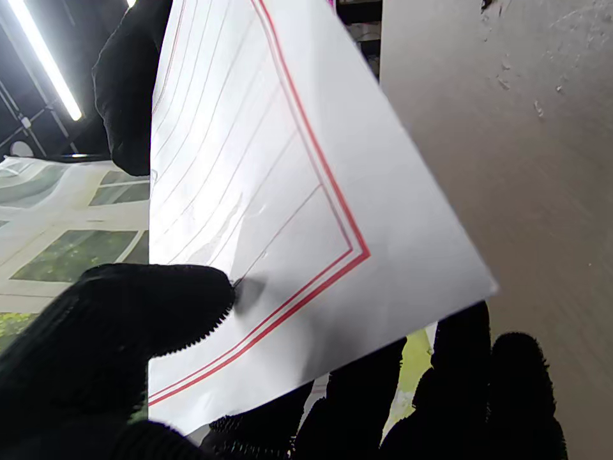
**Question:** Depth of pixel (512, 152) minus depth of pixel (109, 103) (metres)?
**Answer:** 0.114 metres.

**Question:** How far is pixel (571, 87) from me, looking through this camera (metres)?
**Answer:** 0.251 metres.

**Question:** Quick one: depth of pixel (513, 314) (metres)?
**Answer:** 0.346 metres.

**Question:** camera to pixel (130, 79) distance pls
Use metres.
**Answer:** 0.217 metres.

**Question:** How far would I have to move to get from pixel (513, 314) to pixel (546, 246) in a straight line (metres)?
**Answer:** 0.092 metres.

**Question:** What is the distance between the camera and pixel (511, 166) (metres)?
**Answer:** 0.333 metres.

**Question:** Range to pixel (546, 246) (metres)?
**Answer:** 0.290 metres.

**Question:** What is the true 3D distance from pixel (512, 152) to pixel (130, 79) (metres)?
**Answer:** 0.325 metres.

